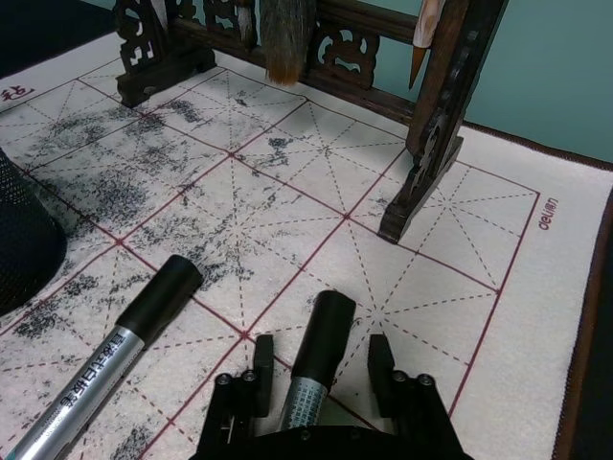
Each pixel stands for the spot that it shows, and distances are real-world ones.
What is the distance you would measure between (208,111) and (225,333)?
200 millimetres

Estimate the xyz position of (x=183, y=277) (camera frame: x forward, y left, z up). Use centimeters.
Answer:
(19.5, 6.2, -2.4)

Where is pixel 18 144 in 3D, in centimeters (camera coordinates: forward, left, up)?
(28.3, 21.6, 6.5)

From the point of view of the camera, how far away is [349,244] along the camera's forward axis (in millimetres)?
227

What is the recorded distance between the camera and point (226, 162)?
10.73 inches

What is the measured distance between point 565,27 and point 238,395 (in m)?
0.302

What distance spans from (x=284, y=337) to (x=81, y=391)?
90 millimetres

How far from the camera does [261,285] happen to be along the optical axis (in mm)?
208

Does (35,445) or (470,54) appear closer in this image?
(35,445)

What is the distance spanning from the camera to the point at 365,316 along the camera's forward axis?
19.6 cm

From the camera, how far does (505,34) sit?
272 millimetres

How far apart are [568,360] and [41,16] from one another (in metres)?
0.595

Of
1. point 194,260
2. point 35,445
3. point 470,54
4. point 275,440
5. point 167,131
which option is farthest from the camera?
point 167,131

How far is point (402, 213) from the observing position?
21.7 cm

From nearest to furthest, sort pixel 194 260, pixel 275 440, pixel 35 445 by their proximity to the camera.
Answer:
pixel 275 440 → pixel 35 445 → pixel 194 260

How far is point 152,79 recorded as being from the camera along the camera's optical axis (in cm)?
32.3

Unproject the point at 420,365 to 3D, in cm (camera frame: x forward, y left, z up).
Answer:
(18.0, -5.6, -6.5)

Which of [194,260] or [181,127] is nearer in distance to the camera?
[194,260]

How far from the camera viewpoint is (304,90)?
34.1 centimetres

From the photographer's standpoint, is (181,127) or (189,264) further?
(181,127)

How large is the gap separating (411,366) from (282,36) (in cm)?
18.6

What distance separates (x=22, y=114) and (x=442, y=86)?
0.327 meters

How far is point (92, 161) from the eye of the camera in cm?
26.9
